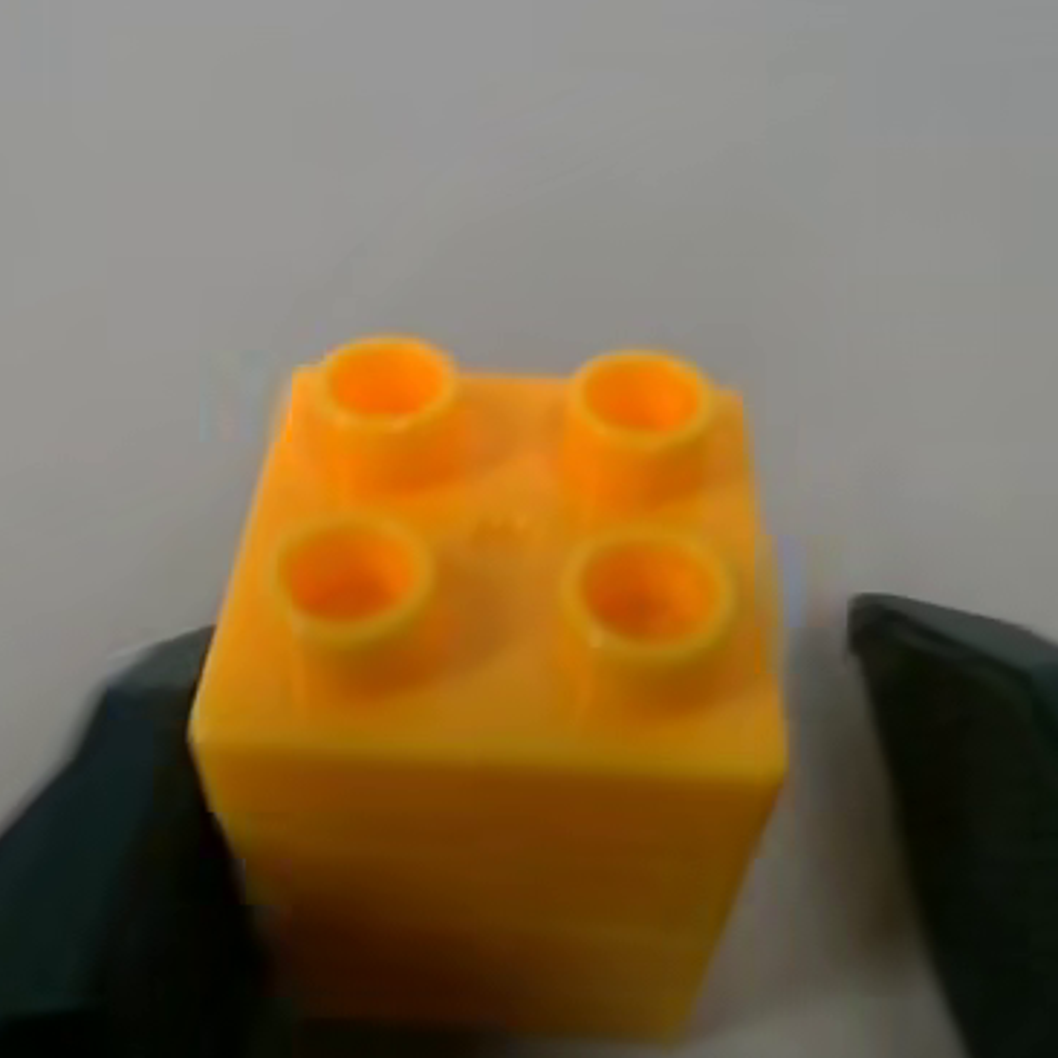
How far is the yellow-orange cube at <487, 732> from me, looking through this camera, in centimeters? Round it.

about 6 cm

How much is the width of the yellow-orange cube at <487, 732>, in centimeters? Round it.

about 3 cm

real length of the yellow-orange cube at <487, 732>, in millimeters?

about 46 mm

